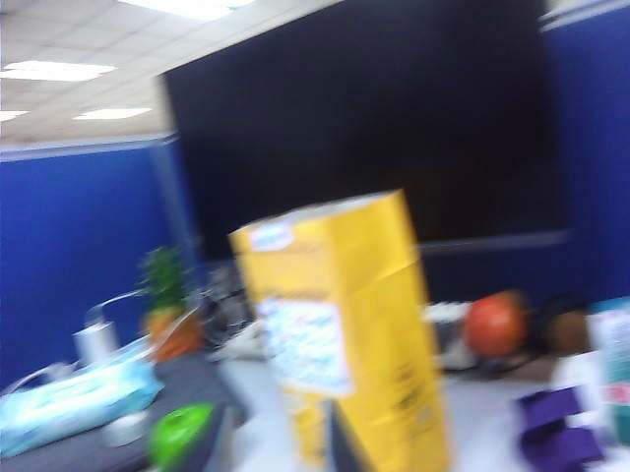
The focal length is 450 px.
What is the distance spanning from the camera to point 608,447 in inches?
14.11

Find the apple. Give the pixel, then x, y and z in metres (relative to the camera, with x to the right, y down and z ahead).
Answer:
(182, 433), at (-0.153, 0.221, 0.500)

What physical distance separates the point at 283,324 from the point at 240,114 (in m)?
0.419

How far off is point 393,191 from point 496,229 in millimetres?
148

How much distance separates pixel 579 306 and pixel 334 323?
1.255ft

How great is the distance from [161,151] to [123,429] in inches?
25.50

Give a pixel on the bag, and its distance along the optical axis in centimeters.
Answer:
(345, 325), 38.4 centimeters

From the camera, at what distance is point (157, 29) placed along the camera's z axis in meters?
3.428

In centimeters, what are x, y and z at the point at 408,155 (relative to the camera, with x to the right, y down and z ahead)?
(12.1, -10.9, 61.9)

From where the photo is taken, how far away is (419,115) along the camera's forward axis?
0.597m

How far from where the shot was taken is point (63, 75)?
3718 mm

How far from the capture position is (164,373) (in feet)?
2.541

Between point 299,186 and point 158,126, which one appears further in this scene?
point 158,126

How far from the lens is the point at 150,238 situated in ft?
3.320

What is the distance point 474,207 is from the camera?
59.3 centimetres

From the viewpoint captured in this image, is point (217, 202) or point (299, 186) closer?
point (299, 186)

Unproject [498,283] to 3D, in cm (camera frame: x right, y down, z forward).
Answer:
(29.3, 8.1, 73.9)

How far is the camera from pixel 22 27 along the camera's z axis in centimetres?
308.9

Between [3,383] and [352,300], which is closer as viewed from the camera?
[352,300]
